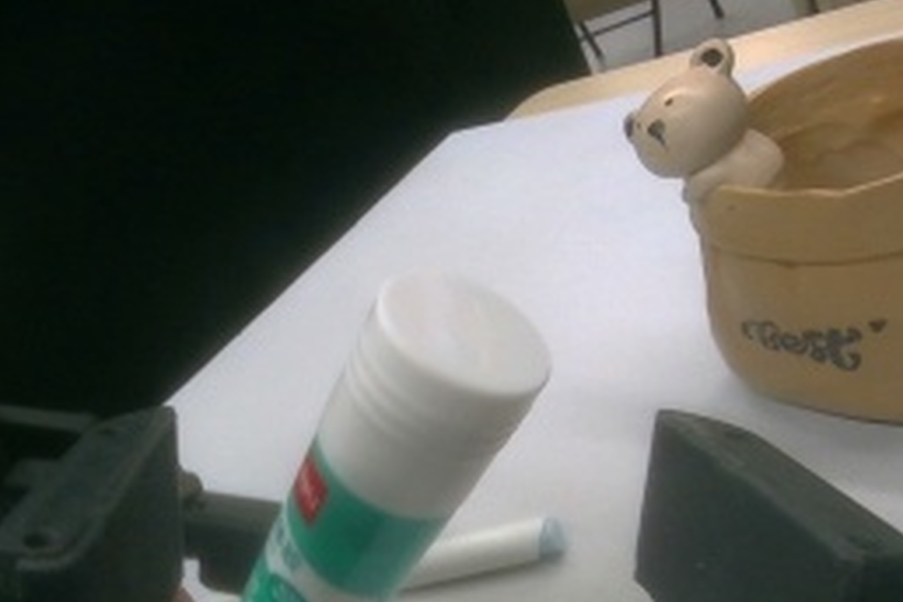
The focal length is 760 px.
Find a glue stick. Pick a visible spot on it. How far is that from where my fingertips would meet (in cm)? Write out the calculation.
Where the fingertips would meet: pixel (402, 450), depth ≈ 11.2 cm
Glue stick: pixel (442, 379), depth ≈ 9.5 cm
Ahead = object depth - fingertip depth = 9.5 - 11.2 = -1.7 cm
Right of the fingertips ≈ 0.4 cm
Down from the fingertips ≈ -1.0 cm
Straight-line distance = sqrt(ahead^2 + right^2 + down^2) = sqrt((-1.7)^2 + 0.4^2 + (-1.0)^2) = 2.0 cm
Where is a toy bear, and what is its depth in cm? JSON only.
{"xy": [691, 134], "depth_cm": 18.6}
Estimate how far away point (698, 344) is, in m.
0.272
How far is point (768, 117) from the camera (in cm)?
21.7
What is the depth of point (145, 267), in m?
1.208
